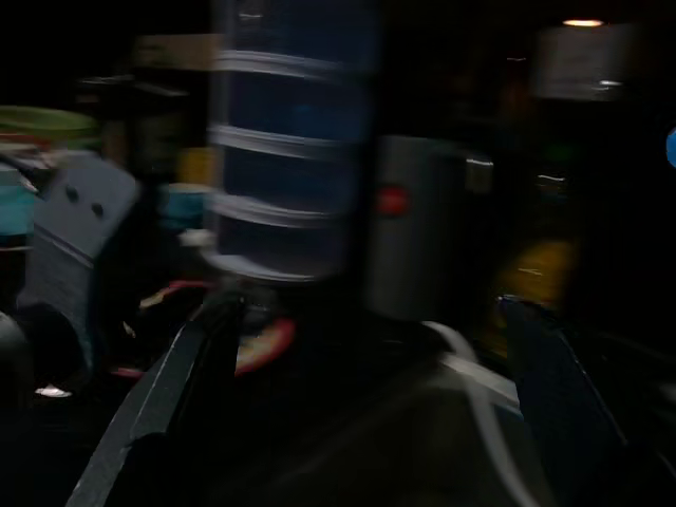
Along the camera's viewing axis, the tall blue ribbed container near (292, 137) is 0.571 m out.
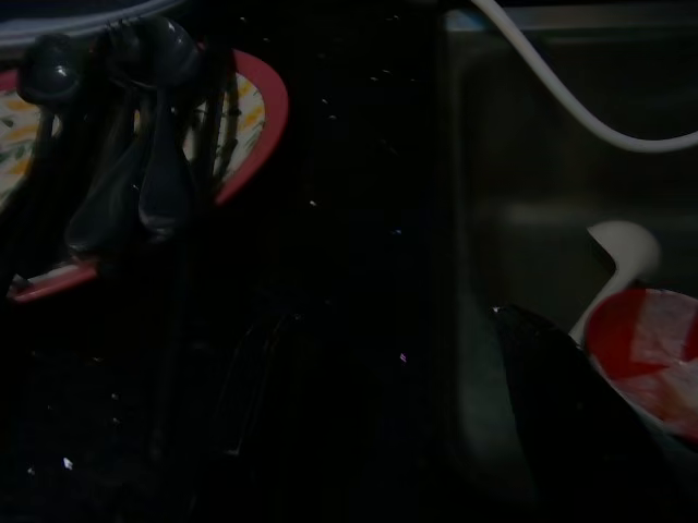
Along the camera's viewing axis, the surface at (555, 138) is 0.385 m out.
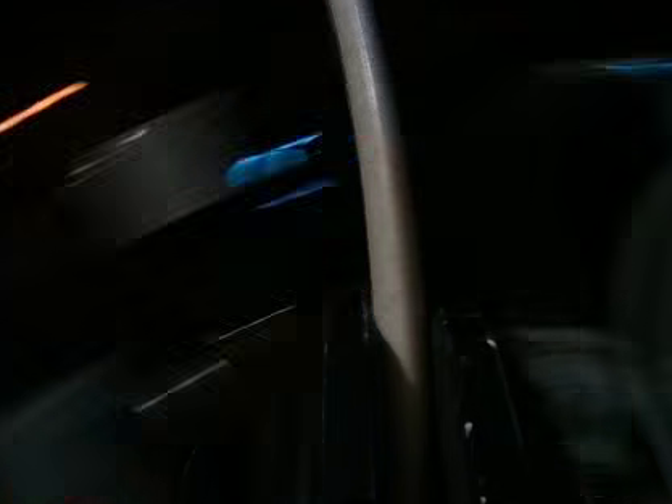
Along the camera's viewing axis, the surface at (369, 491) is 0.068 m out.
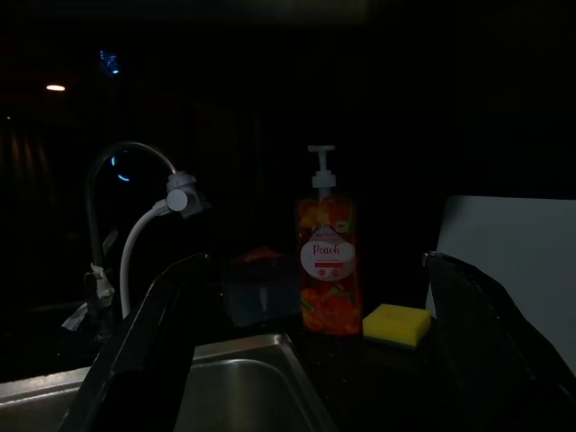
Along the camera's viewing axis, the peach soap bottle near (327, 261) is 0.487 m out.
